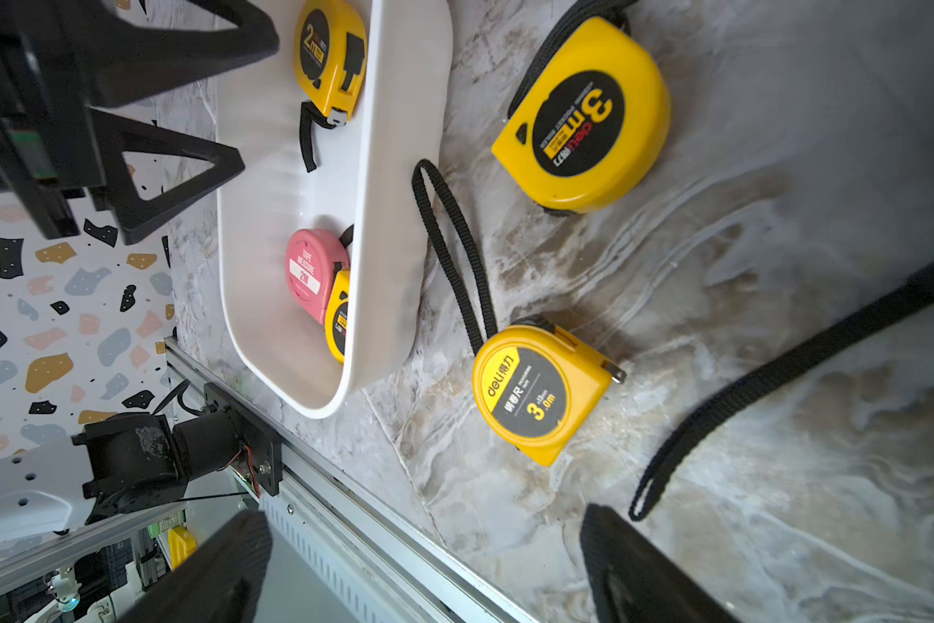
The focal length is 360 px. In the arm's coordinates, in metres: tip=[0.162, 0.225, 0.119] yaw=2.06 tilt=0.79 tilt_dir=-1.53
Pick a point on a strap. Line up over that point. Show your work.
Strap: at (693, 433)
Where the gripper would land: (560, 423)
Gap right in the picture ≈ 0.044 m
Gap up in the picture ≈ 0.002 m
Picture right, in the arm's axes = (cos(yaw), sin(yaw)) = (cos(2.06), sin(2.06)) = (-0.470, 0.883)
Picture up, in the arm's axes = (-sin(yaw), cos(yaw)) = (-0.883, -0.470)
Move = gap right × picture right + gap up × picture up = 0.044 × (-0.470, 0.883) + 0.002 × (-0.883, -0.470) = (-0.022, 0.038) m
Goal = tip + move = (0.162, 0.225) + (-0.022, 0.038) = (0.140, 0.263) m
Length of the move = √((-0.022)² + 0.038²) = 0.044 m
Lined up already (within 0.02 m)? 0.044 ≥ 0.02, so no
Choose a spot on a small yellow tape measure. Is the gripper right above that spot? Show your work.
Small yellow tape measure: at (579, 144)
Where the gripper would land: (560, 423)
Gap right in the picture ≈ 0.003 m
Gap up in the picture ≈ 0.105 m
Picture right, in the arm's axes = (cos(yaw), sin(yaw)) = (cos(2.06), sin(2.06)) = (-0.470, 0.883)
Picture up, in the arm's axes = (-sin(yaw), cos(yaw)) = (-0.883, -0.470)
Move = gap right × picture right + gap up × picture up = 0.003 × (-0.470, 0.883) + 0.105 × (-0.883, -0.470) = (-0.094, -0.047) m
Goal = tip + move = (0.162, 0.225) + (-0.094, -0.047) = (0.068, 0.178) m
Length of the move = √((-0.094)² + (-0.047)²) = 0.105 m
Lined up (within 0.02 m)? 0.105 ≥ 0.02, so no
